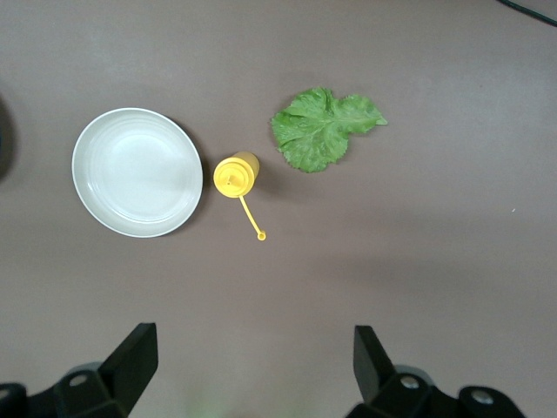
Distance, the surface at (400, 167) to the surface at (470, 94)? Close to 147 millimeters.
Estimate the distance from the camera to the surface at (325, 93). Estimated at 491 millimeters.
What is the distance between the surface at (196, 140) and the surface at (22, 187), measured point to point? Somewhere around 295 millimeters.
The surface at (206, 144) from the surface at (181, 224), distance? It comes to 129 millimeters.
